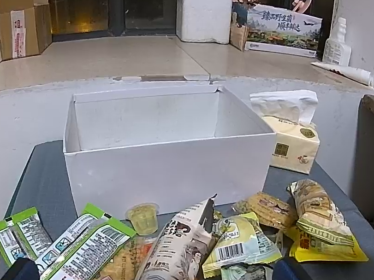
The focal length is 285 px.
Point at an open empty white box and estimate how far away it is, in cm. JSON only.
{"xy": [168, 166], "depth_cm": 36.0}
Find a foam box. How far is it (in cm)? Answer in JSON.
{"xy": [203, 14], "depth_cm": 79.6}
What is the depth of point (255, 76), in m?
0.578
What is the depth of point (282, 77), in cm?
58.7
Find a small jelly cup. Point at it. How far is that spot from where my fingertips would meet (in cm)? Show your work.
Where the fingertips would meet: pixel (157, 251), depth ≈ 13.1 cm
Small jelly cup: pixel (143, 219), depth ≈ 37.3 cm
Forward = object depth − fingertip depth = 37.3 − 13.1 = 24.2 cm
Right of the fingertips ≈ -2.0 cm
Down from the fingertips ≈ 2.1 cm
Total distance = √(forward² + right² + down²) = √(24.2² + (-2.0)² + 2.1²) = 24.4 cm
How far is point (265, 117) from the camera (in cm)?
50.0
